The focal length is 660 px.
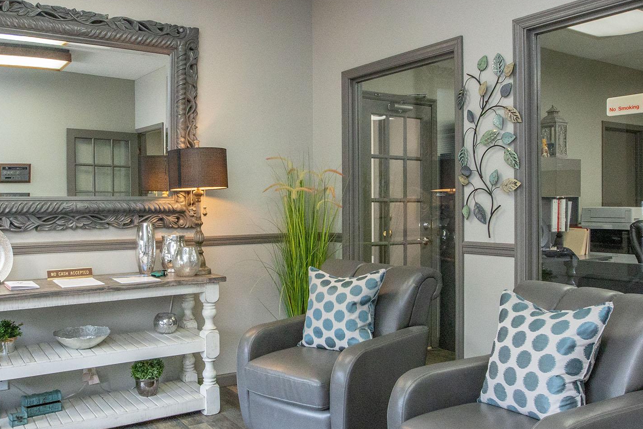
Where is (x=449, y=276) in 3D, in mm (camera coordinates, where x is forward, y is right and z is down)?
(3646, 721, 353)

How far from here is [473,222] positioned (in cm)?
339

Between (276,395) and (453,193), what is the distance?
57.6 inches

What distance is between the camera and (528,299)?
2598 millimetres

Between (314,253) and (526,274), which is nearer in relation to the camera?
(526,274)

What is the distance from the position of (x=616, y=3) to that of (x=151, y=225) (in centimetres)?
273

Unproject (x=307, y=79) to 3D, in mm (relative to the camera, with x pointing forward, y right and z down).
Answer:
(4746, -92, -959)

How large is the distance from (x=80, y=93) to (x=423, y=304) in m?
2.28

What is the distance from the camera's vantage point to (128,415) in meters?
3.49

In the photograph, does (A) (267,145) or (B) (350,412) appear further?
(A) (267,145)

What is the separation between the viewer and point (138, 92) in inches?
160

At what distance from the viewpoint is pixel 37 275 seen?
12.3 ft

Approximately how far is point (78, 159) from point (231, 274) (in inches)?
47.0

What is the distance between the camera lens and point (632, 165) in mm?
2688

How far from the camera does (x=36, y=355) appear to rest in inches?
135

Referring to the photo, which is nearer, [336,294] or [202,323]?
[336,294]

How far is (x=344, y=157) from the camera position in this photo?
4392 millimetres

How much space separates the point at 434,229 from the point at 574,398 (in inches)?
67.6

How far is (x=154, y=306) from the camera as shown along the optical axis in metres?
4.12

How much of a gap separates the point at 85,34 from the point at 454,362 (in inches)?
110

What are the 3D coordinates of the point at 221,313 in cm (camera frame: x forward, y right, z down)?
(437, -66, 66)
